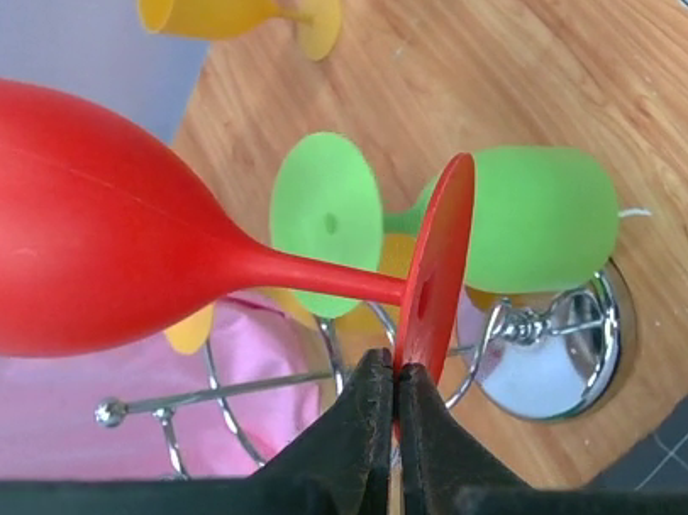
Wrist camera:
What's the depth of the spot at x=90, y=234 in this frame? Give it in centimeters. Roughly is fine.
16

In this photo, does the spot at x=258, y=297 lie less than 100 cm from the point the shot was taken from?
yes

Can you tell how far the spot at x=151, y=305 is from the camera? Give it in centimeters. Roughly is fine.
18

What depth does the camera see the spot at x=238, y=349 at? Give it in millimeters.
608

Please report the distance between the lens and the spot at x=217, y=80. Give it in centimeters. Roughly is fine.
85

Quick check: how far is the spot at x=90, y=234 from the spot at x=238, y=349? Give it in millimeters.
454

